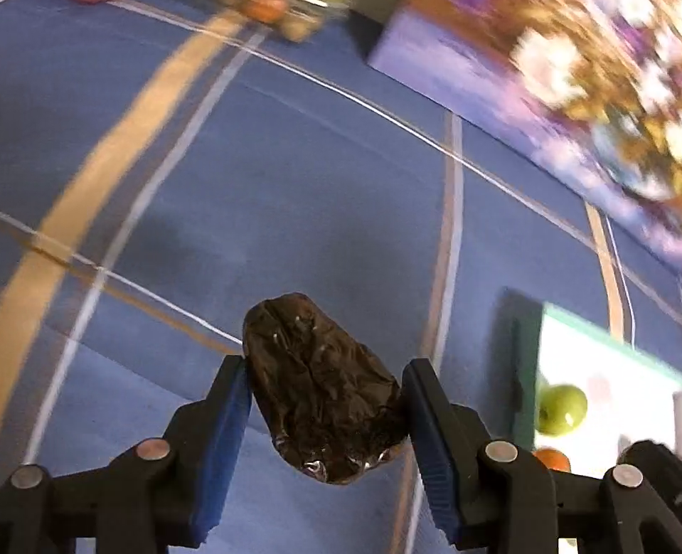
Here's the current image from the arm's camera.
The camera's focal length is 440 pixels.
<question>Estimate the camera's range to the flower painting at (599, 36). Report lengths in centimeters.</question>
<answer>31.4 centimeters</answer>
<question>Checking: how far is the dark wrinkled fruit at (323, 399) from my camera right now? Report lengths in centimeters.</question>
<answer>10.5 centimeters</answer>
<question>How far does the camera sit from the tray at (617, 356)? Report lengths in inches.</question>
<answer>13.2 inches</answer>
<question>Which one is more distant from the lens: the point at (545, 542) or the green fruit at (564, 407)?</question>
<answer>The green fruit at (564, 407)</answer>
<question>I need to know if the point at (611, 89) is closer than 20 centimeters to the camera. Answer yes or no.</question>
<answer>No</answer>
